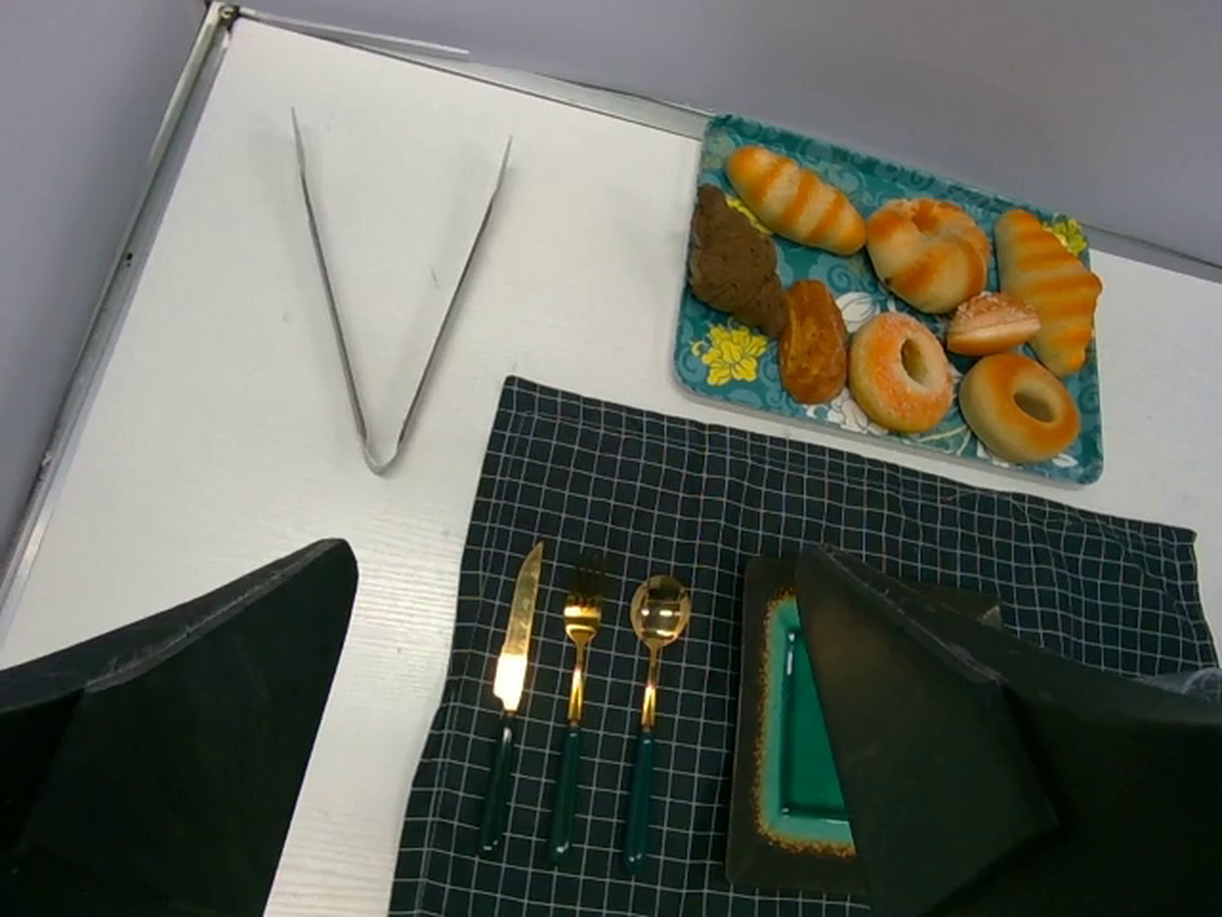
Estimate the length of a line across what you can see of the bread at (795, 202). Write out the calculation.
Actual size ≈ 13.0 cm
Edge pixels: (725, 162), (862, 242)
Size in pixels = √((862 − 725)² + (242 − 162)²) = 159 px
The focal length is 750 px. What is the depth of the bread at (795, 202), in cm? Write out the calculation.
Distance = focal length × actual size / size in pixels = 750 × 13.0 / 159 = 61.3 cm
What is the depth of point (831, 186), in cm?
60.7
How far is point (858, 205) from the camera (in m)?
0.650
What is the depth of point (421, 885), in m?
0.434
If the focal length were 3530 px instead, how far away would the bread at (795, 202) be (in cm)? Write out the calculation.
Distance = focal length × actual size / size in pixels = 3530 × 13.0 / 159 = 288.6 cm
